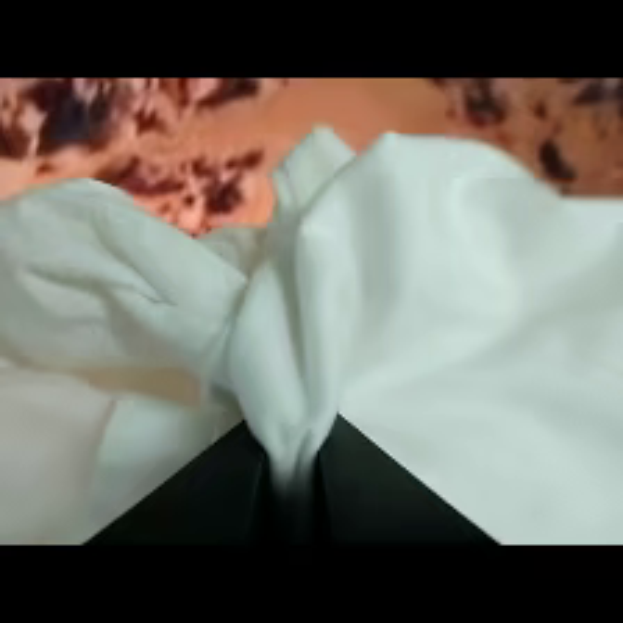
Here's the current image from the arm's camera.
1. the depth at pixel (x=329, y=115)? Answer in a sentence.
It's 284 mm away.
